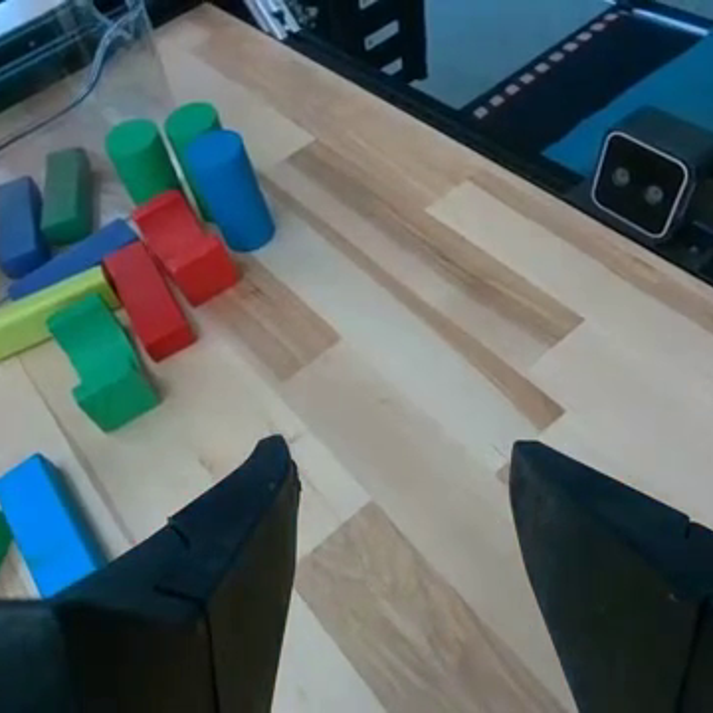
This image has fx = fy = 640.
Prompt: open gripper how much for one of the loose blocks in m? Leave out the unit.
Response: 0.025

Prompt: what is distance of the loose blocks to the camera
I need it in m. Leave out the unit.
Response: 0.347

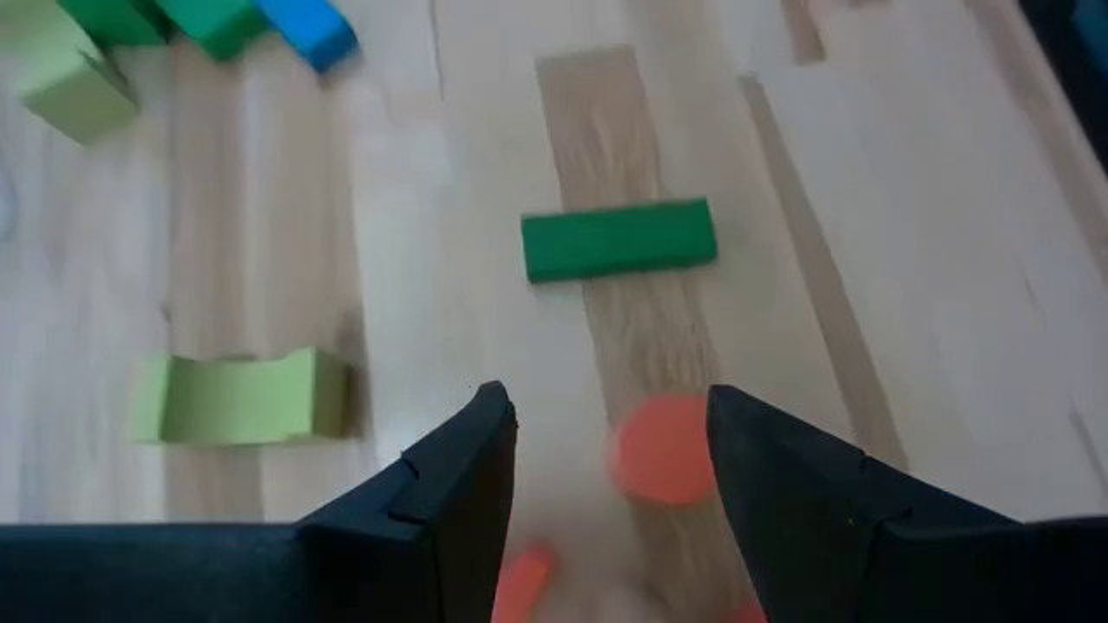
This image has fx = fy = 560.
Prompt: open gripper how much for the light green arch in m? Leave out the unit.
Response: 0.031

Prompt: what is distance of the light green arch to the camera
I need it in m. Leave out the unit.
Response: 0.201

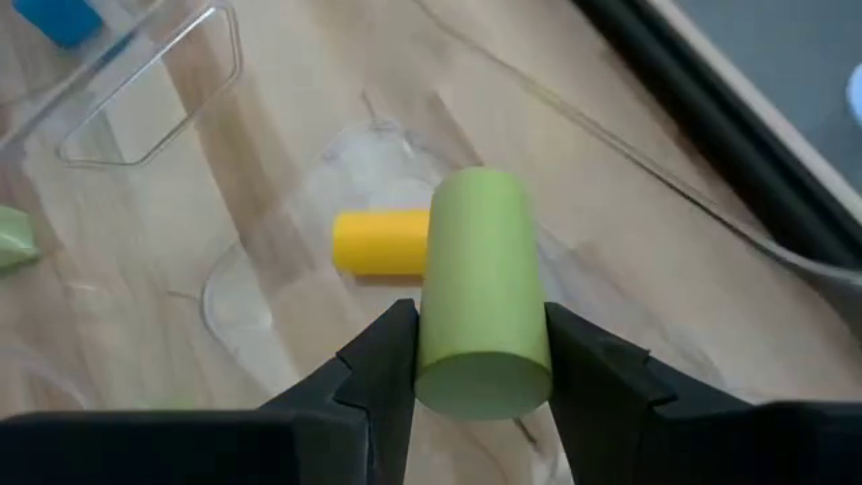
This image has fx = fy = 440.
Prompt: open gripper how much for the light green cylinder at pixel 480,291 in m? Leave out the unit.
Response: 0.028

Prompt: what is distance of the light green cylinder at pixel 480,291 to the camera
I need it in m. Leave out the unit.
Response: 0.090

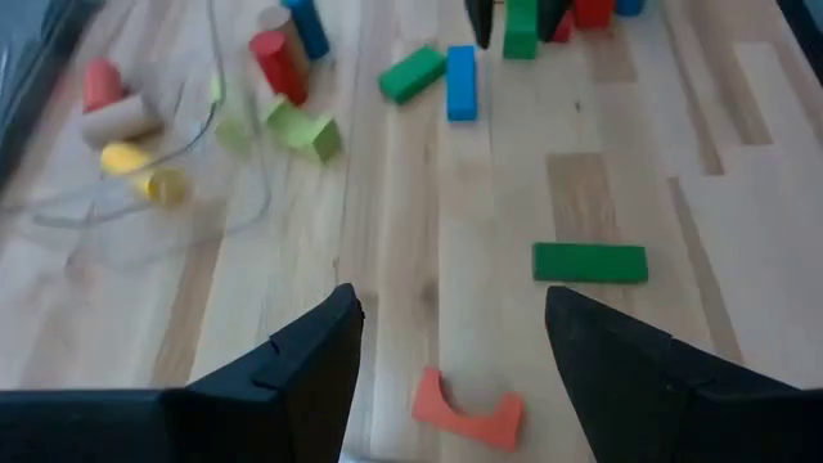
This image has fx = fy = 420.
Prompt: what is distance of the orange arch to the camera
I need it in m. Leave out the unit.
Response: 0.234

